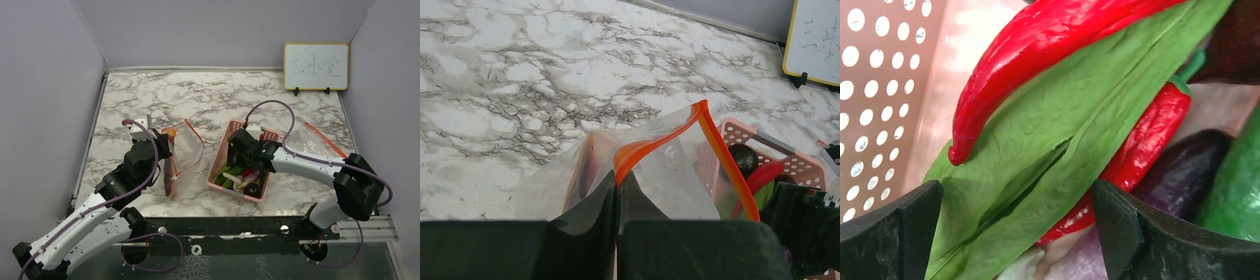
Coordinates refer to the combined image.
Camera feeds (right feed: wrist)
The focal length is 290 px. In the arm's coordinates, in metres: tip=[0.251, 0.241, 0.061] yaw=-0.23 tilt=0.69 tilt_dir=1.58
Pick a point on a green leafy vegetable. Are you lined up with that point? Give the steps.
Green leafy vegetable: at (1072, 119)
Where the gripper would land, going straight down: (1016, 185)
Gap right in the picture ≈ 0.027 m
Gap up in the picture ≈ 0.036 m
Picture right, in the arm's axes = (cos(yaw), sin(yaw)) = (cos(-0.23), sin(-0.23)) = (0.974, -0.228)
Picture up, in the arm's axes = (-sin(yaw), cos(yaw)) = (0.228, 0.974)
Move = gap right · picture right + gap up · picture up = 0.027 · (0.974, -0.228) + 0.036 · (0.228, 0.974) = (0.035, 0.029) m
Goal = tip + move = (0.251, 0.241) + (0.035, 0.029) = (0.286, 0.270) m
Length of the move = √(0.035² + 0.029²) = 0.045 m
Lined up (within 0.02 m)? 0.045 ≥ 0.02, so no
